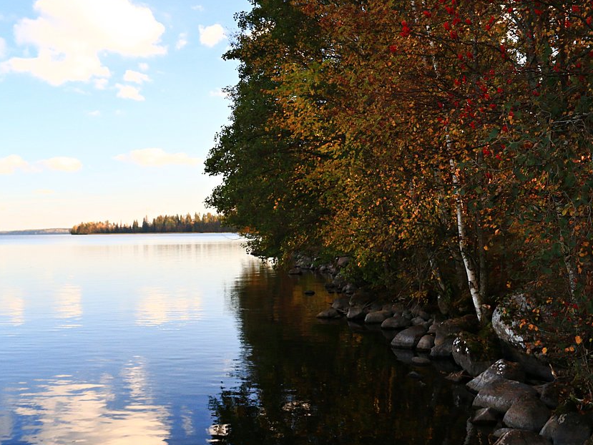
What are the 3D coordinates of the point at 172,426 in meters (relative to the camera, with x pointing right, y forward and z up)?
(-2.90, 16.02, -4.80)

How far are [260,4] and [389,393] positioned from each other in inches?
937

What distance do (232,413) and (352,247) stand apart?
10.6 meters

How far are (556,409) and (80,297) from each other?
37983 millimetres

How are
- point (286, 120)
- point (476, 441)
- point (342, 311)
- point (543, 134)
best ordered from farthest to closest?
point (342, 311)
point (286, 120)
point (476, 441)
point (543, 134)

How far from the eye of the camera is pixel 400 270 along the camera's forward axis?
26741 mm

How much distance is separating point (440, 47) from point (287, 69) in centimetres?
1272

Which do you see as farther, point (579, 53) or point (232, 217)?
point (232, 217)

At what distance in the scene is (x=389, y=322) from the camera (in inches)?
1167

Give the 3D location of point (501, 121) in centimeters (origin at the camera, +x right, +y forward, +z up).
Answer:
(394, 1241, 193)

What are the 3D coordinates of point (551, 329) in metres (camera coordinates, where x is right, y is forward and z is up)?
(5.66, 14.42, -2.38)

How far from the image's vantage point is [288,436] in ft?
48.4

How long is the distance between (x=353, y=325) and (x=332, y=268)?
90.9 ft

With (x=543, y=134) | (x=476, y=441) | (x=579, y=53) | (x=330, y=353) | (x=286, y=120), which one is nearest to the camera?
(x=543, y=134)

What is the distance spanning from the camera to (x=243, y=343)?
26669 mm

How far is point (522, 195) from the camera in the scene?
1156cm

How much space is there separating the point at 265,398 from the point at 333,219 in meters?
12.1

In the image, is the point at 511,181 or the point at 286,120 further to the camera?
the point at 286,120

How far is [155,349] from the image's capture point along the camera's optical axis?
1028 inches

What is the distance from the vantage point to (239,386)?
19.6 meters

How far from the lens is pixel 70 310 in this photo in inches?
1524

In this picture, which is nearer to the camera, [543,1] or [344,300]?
[543,1]

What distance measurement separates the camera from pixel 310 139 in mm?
30993
